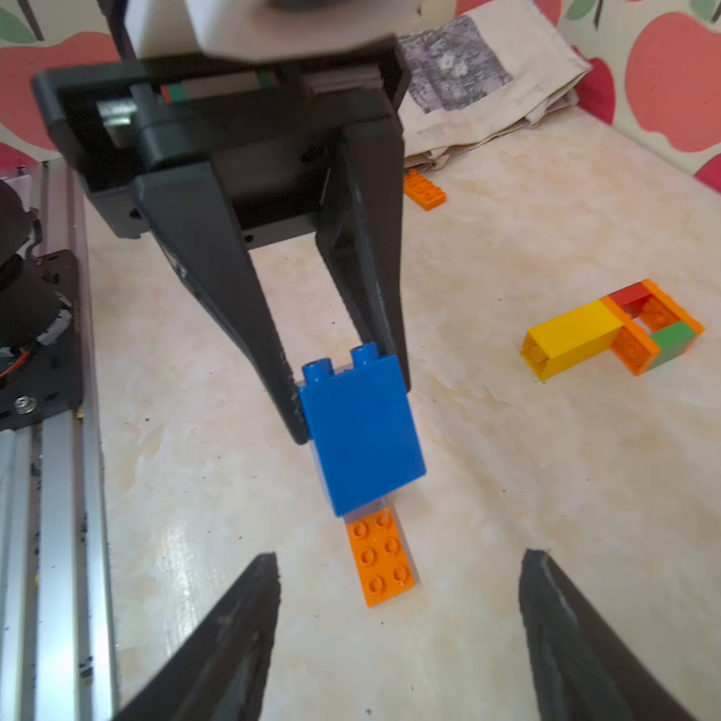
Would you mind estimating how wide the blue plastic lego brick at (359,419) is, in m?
0.031 metres

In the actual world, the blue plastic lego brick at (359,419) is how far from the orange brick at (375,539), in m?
0.180 metres

